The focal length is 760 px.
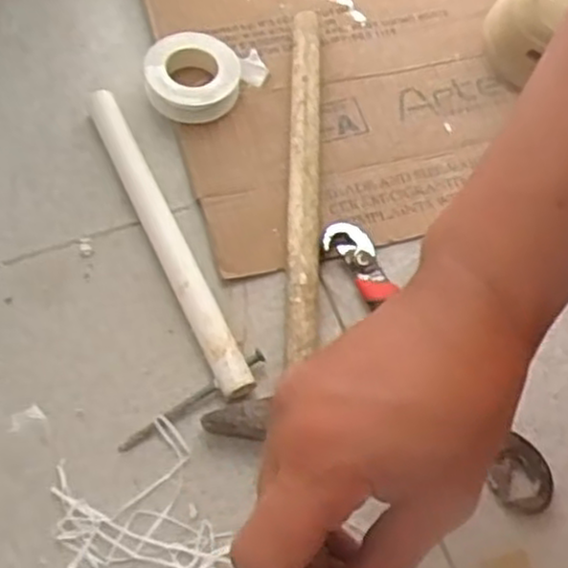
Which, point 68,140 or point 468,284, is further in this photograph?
point 68,140

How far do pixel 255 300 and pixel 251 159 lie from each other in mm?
106

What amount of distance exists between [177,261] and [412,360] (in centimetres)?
25.0

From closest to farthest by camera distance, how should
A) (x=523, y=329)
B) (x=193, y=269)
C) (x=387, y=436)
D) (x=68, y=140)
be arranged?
(x=387, y=436) < (x=523, y=329) < (x=193, y=269) < (x=68, y=140)

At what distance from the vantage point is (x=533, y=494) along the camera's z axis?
42.4cm

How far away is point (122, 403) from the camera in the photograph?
451mm

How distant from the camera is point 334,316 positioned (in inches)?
18.76

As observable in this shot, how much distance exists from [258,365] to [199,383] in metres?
0.04

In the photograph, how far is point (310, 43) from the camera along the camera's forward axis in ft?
1.77

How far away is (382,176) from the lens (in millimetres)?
521

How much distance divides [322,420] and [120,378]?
0.24 metres

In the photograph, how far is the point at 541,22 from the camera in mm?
522

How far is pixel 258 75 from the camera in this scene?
1.778ft

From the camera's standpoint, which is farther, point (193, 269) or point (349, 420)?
point (193, 269)

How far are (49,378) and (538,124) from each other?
0.32m

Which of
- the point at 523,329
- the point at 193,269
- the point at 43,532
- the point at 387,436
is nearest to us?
the point at 387,436

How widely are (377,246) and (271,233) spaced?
71 millimetres

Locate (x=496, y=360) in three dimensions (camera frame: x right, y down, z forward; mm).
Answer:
(75, 27, 266)

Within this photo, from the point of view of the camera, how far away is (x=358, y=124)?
541mm

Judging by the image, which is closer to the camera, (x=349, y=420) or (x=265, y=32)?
(x=349, y=420)

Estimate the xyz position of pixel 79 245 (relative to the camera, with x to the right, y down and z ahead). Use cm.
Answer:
(-13.1, -2.5, 49.2)

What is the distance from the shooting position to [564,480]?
0.44m

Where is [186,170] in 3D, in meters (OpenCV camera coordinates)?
(-0.067, -0.078, 0.521)
